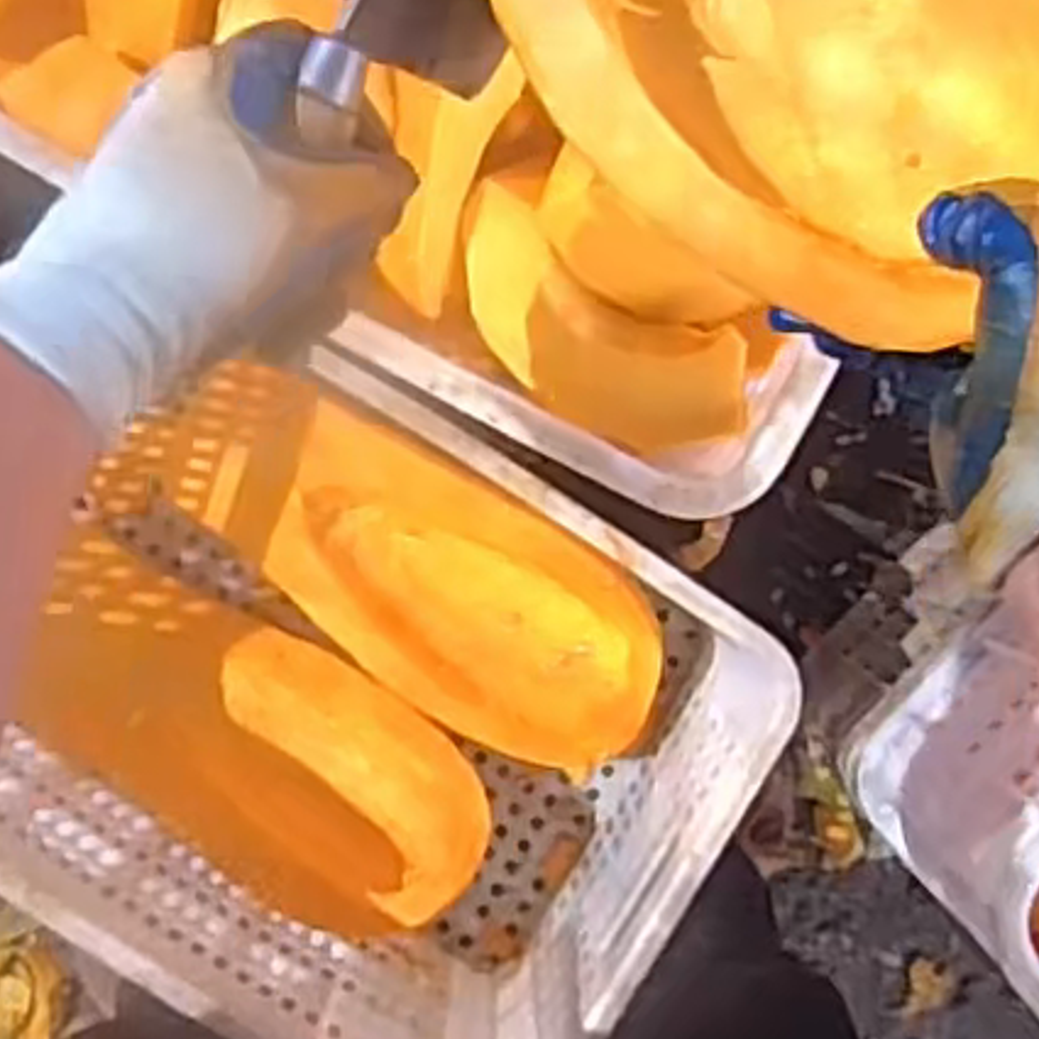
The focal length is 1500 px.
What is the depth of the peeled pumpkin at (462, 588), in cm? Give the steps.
Edge pixels: (287, 497), (651, 718)
True span ≈ 32.0 cm
Span in pixels = √((651 − 287)² + (718 − 497)²) = 426 px
Distance from the camera = focal length × true span ÷ span in pixels = 1500 × 32.0 ÷ 426 = 112.7 cm
